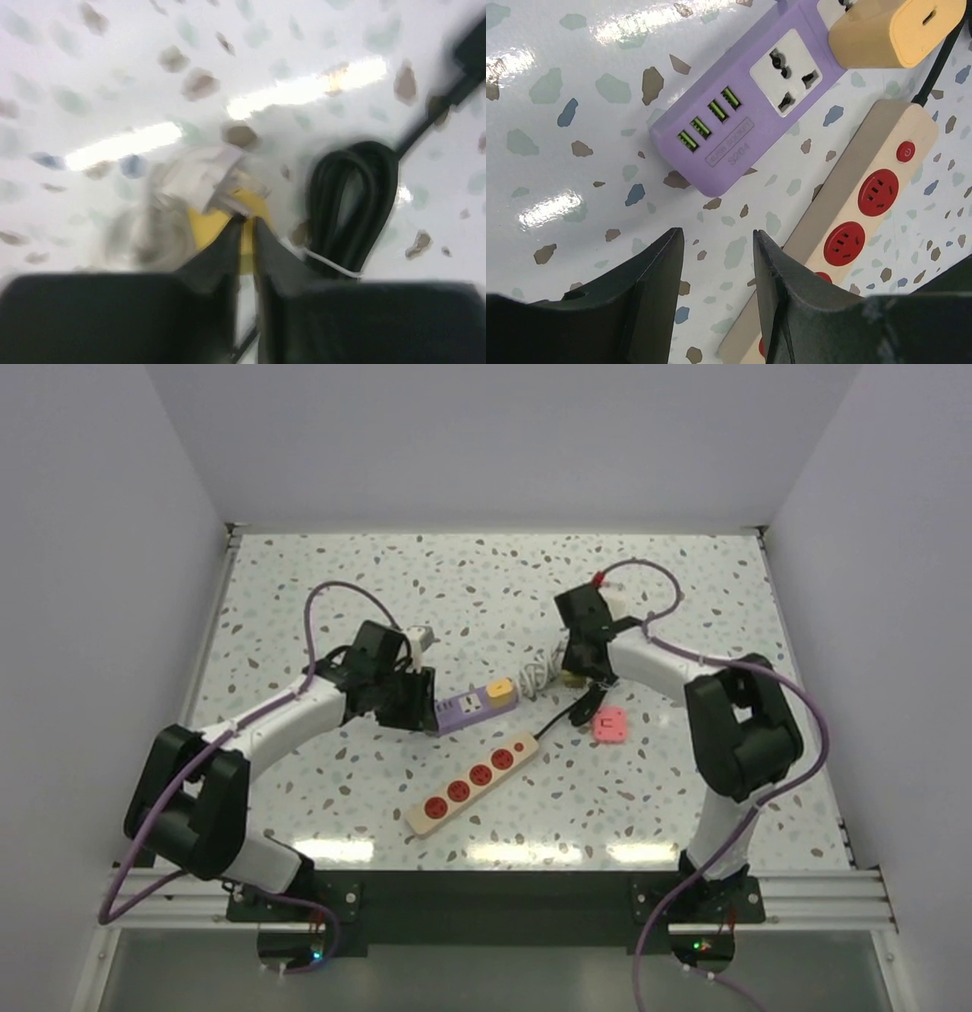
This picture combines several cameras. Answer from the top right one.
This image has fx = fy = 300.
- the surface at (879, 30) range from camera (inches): 5.3
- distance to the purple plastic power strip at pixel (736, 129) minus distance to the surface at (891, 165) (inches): -2.2
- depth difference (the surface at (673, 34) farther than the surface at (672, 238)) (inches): 1.5
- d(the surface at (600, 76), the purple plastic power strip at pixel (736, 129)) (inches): 3.0
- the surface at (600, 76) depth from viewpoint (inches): 6.1
